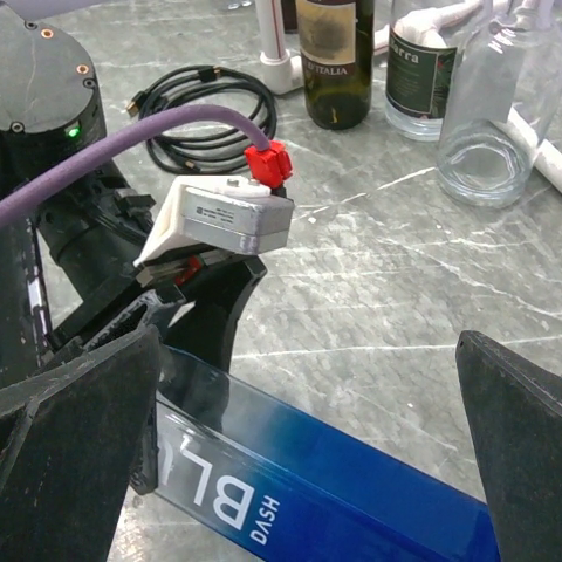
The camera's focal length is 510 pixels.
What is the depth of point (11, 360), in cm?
42.9
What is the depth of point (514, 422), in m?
0.102
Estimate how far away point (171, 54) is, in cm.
65.9
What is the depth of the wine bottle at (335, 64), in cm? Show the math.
Physical size ≈ 6.9 cm
Edge pixels: (302, 64), (371, 64)
Size in pixels = 371 − 302 = 69 px
Depth = focal length × physical size ÷ size in pixels = 510 × 6.9 ÷ 69 = 51.0 cm
